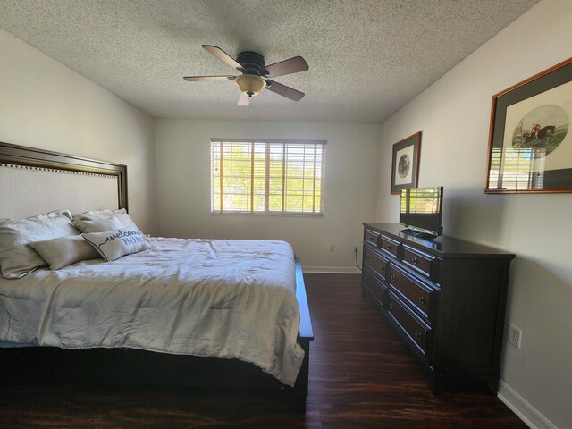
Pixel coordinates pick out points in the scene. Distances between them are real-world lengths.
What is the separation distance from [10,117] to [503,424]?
3.91 metres

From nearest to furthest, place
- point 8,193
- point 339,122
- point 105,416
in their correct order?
point 105,416
point 8,193
point 339,122

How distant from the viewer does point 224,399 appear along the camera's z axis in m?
1.45

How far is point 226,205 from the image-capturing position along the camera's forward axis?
3775 millimetres

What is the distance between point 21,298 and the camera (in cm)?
137

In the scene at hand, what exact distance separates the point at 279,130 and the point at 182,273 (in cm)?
277

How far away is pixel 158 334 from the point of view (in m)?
1.36

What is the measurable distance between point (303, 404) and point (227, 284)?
2.77ft

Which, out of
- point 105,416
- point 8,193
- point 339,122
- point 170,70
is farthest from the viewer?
point 339,122

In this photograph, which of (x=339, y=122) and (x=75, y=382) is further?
(x=339, y=122)

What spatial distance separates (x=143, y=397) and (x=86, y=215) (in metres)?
1.67

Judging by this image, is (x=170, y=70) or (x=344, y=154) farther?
(x=344, y=154)

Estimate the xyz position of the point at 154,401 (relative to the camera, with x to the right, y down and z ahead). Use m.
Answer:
(-0.81, 1.15, 1.42)

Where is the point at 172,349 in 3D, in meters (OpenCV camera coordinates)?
(-0.66, 0.78, 1.36)

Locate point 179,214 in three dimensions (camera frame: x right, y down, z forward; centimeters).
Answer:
(-173, -1, 378)

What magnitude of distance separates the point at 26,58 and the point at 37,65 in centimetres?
9

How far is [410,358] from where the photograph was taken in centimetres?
184

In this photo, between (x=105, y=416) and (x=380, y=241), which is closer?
(x=105, y=416)

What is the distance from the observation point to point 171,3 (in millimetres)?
1433

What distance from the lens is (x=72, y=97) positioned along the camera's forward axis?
2271 millimetres

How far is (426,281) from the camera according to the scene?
1.63 m

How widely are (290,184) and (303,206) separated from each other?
0.40 metres

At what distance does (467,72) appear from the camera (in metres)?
1.87
